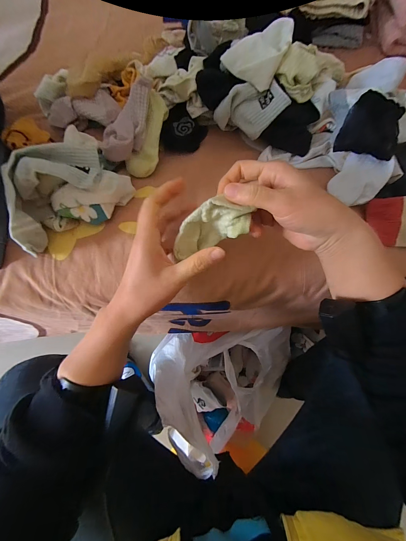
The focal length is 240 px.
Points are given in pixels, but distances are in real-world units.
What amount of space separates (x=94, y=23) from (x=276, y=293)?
616 mm

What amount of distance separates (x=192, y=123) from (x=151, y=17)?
300mm

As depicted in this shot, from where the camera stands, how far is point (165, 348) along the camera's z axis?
1.908ft

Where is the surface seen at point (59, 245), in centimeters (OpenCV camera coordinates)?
(-18.7, -3.3, 31.4)

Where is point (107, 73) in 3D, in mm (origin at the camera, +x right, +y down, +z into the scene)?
(-150, -310, 376)

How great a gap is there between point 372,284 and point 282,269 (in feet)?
0.355

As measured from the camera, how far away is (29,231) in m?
0.277

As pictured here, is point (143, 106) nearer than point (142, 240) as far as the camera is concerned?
No

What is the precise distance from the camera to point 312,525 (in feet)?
0.628

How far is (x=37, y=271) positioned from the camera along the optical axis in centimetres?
31.0

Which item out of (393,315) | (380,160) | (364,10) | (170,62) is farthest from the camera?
(364,10)

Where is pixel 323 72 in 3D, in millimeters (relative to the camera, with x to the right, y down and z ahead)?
(154, -253, 307)

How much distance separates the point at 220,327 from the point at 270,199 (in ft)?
1.043

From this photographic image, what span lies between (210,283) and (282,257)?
103 mm

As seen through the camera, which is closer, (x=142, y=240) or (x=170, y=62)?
(x=142, y=240)

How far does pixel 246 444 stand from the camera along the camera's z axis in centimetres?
65.8

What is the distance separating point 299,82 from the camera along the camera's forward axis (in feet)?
1.004

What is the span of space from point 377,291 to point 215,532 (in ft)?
0.905

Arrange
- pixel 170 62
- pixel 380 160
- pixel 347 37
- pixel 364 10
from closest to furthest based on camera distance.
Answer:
pixel 380 160 < pixel 170 62 < pixel 364 10 < pixel 347 37

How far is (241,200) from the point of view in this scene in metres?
0.228

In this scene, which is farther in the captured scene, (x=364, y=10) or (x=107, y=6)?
(x=107, y=6)

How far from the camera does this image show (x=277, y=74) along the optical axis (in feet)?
1.010

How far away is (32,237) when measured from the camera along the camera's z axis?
281 mm
